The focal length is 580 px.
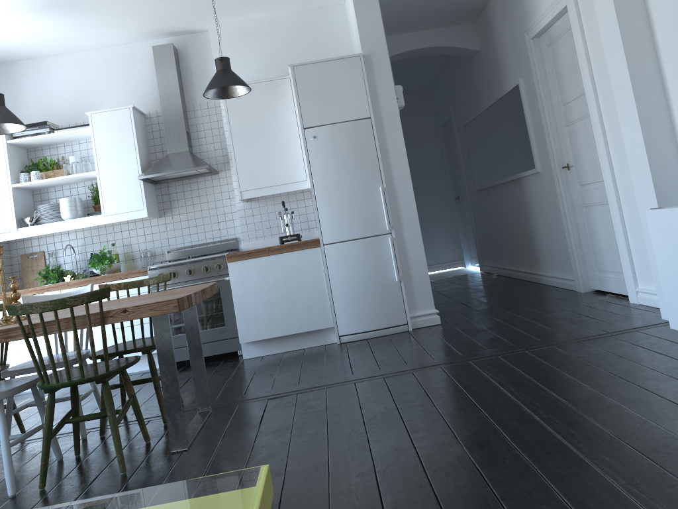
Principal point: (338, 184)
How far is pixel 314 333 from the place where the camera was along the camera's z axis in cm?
485

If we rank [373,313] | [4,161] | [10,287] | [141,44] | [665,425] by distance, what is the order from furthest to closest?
[141,44] > [4,161] > [373,313] > [10,287] > [665,425]

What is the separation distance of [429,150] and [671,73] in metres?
6.41

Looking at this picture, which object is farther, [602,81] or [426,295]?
[426,295]

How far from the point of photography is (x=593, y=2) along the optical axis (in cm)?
425

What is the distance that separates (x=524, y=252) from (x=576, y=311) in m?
2.25

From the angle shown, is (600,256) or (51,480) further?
(600,256)

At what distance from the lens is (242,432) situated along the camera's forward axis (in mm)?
2883

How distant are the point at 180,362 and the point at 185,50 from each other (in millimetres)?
2997

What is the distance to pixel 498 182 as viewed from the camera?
7035 mm

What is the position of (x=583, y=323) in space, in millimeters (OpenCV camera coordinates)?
(1675, 945, 3991)

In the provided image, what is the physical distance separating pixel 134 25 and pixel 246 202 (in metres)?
1.94

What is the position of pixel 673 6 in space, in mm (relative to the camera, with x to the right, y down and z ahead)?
(1944, -1033, 3386)

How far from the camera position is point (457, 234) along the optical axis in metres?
9.73

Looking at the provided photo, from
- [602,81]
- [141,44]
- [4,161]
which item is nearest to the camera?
[602,81]

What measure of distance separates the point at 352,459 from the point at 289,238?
9.58 ft

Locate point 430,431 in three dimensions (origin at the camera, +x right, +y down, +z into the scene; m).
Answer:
(0.39, 1.04, 2.45)

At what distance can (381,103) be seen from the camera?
5.04m

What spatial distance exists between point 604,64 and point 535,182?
1880 mm

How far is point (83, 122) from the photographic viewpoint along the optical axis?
5721 mm

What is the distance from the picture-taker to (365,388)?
330cm

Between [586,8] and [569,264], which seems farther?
[569,264]

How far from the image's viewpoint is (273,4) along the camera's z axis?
5483 mm
